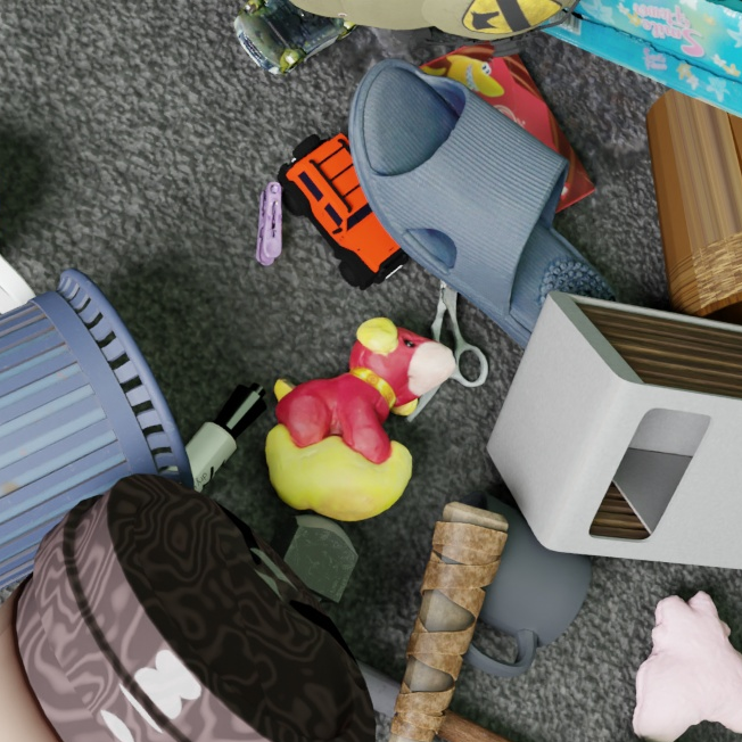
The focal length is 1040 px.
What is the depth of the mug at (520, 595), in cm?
63.9
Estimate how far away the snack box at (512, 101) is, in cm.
73.4
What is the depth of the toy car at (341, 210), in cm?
67.0
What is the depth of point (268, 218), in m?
0.656
